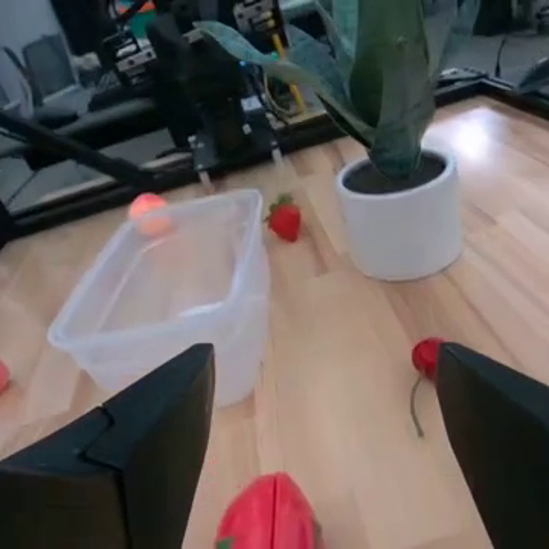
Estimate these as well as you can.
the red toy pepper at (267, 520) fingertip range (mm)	129
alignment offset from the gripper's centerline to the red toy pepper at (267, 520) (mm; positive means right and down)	-19, 111
